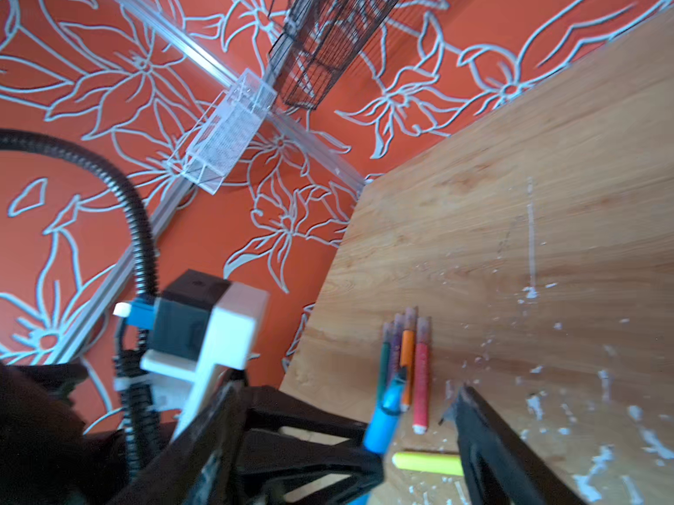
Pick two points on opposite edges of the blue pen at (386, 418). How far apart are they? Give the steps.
True span ≈ 4.8 cm
Edge pixels: (372, 452), (407, 368)
Span in pixels = √((407 - 372)² + (452 - 368)²) = 91 px
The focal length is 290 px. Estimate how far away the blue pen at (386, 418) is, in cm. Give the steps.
Depth = focal length · true span / span in pixels = 290 · 4.8 / 91 = 15.3 cm
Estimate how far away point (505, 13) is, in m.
0.47
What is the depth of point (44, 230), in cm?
58.0
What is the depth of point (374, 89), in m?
0.68
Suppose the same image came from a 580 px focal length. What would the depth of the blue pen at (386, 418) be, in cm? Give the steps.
Depth = focal length · true span / span in pixels = 580 · 4.8 / 91 = 30.6 cm
